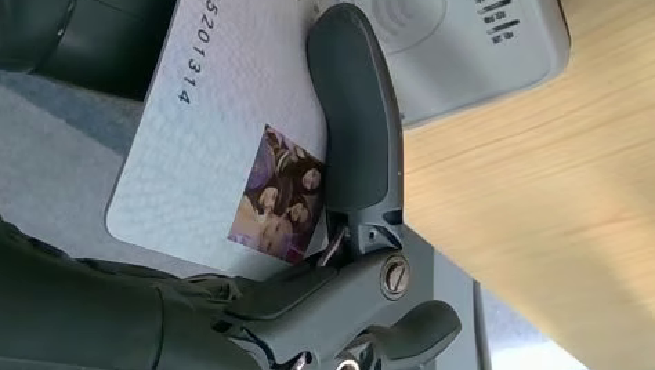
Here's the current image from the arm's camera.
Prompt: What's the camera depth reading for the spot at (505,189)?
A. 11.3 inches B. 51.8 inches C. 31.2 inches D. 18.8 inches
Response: A

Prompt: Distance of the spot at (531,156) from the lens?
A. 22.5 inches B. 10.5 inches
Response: B

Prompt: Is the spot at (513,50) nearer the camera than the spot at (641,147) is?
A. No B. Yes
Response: B

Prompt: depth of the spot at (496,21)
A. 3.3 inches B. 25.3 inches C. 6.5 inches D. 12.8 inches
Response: C

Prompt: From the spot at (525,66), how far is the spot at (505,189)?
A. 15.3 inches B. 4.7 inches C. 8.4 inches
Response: B

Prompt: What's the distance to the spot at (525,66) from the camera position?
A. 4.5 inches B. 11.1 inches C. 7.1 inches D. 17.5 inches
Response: C

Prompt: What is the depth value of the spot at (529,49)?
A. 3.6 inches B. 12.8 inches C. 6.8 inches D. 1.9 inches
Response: C

